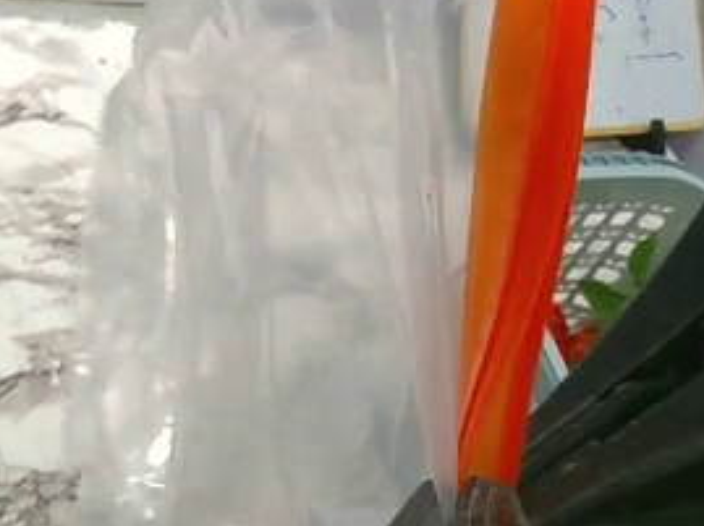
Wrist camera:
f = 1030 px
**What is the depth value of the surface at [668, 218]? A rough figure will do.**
~56 cm.

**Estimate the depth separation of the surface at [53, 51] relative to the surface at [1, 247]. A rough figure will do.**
~10 cm.

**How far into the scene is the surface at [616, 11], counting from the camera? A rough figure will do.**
~84 cm.

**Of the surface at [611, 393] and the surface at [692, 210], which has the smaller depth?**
The surface at [611, 393].

